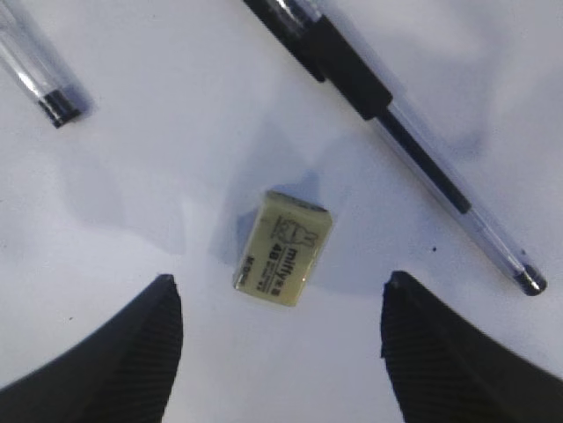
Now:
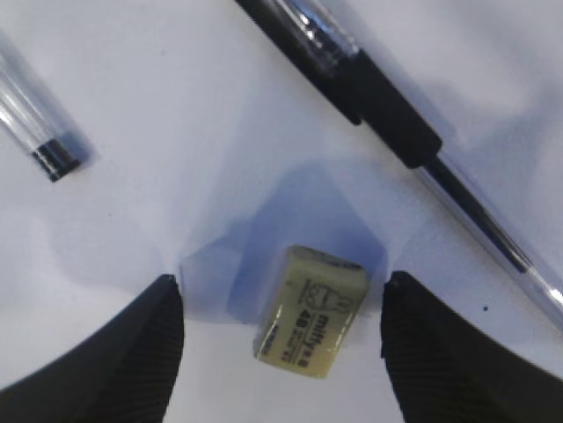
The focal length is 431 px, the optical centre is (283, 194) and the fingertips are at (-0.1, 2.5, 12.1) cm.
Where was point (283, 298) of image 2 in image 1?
[258, 233]
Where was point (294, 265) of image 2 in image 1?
[267, 204]
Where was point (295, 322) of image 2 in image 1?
[268, 254]
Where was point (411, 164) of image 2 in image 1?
[366, 116]
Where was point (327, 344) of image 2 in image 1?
[297, 274]
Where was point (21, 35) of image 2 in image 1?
out of view
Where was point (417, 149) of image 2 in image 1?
[371, 102]
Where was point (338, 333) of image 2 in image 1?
[306, 265]
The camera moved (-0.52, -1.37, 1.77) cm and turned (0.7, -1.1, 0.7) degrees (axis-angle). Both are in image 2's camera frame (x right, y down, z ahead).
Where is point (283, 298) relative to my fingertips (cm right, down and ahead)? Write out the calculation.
Match in image 1: (258, 233)
Lens distortion: small
Corrected for the turn = (258, 233) rotated by (-0.7, 1.1, -0.7) degrees = (267, 239)
Shift in y = 239 − 298 = -59 px
Pixels from centre = 239 − 194 = 45 px
Depth = (focal length × move down − pixels from centre × move ahead) / shift = (431 × (-1.37) − 45 × 1.77) / (-59) = (-590.47 − 79.65) / (-59) = -670.12 / (-59) = 11.4 cm
Right of the camera = (x − centre x) × depth / focal length = (283 − 283) × 11.4 / 431 = 0.0 cm
Down from the camera = (y − centre y) × depth / focal length = (298 − 194) × 11.4 / 431 = 2.8 cm
From the fingertips = (right, down, depth) − fingertips = (0.0, 2.8, 11.4) − (-0.1, 2.5, 12.1) = (0.1, 0.3, -0.7) cm
Would the fingertips close on that exact spot? yes
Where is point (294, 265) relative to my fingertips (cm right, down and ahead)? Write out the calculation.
Match in image 1: (267, 204)
Lens distortion: small
Corrected for the turn = (267, 204) rotated by (-0.7, 1.1, -0.7) degrees = (275, 209)
Shift in y = 209 − 265 = -56 px
Pixels from centre = 209 − 194 = 15 px
Depth = (focal length × move down − pixels from centre × move ahead) / shift = (431 × (-1.37) − 15 × 1.77) / (-56) = (-590.47 − 26.55) / (-56) = -617.02 / (-56) = 11.0 cm
Right of the camera = (x − centre x) × depth / focal length = (294 − 283) × 11.0 / 431 = 0.3 cm
Down from the camera = (y − centre y) × depth / focal length = (265 − 194) × 11.0 / 431 = 1.8 cm
From the fingertips = (right, down, depth) − fingertips = (0.3, 1.8, 11.0) − (-0.1, 2.5, 12.1) = (0.4, -0.7, -1.1) cm
Would the fingertips close on that exact spot? maybe
